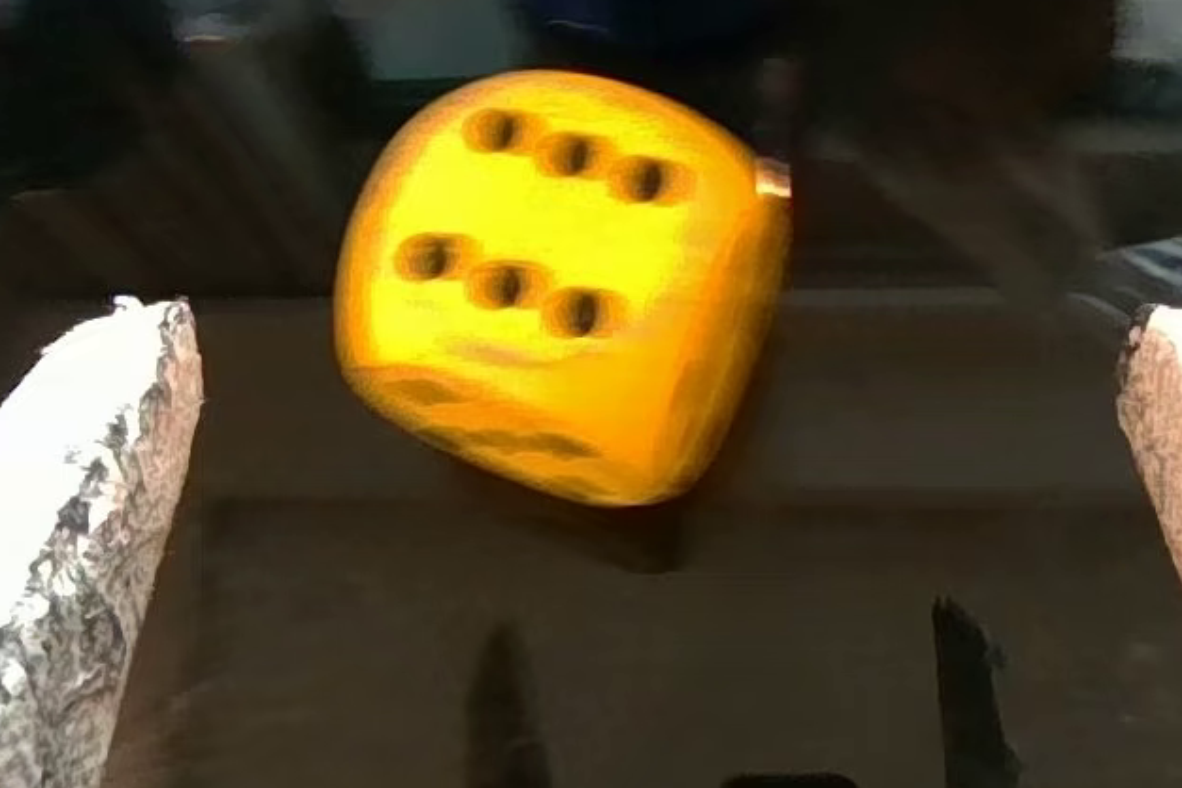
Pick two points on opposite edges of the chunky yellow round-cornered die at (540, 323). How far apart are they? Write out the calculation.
Actual size ≈ 6.0 cm
Endpoints: (480, 468), (638, 87)
Apparent size = sqrt((638 - 480)^2 + (468 - 87)^2) = 412 px
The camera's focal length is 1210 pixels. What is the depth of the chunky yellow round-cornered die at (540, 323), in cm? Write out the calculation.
Distance = focal length * actual size / apparent size = 1210 * 6.0 / 412 = 17.6 cm
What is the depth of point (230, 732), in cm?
19.9
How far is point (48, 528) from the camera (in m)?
0.086
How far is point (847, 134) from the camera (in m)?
0.221
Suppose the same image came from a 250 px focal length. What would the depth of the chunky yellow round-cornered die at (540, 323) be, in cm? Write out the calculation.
Distance = focal length * actual size / apparent size = 250 * 6.0 / 412 = 3.6 cm
